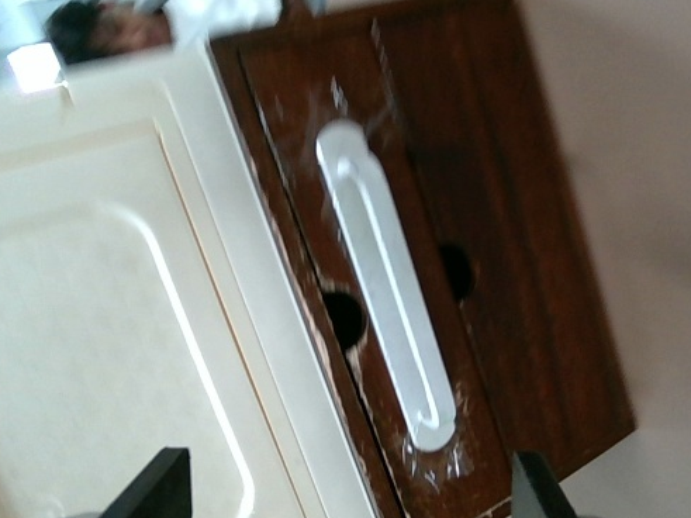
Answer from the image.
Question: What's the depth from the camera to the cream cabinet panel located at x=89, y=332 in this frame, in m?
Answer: Around 0.298m.

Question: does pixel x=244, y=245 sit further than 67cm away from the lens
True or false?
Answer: False.

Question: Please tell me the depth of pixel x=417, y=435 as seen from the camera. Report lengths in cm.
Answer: It's 34.7cm away.

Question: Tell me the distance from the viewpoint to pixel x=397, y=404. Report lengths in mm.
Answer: Its depth is about 346mm.

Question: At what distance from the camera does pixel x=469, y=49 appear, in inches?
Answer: 13.8in.

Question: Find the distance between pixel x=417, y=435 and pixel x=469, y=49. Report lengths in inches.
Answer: Around 10.0in.

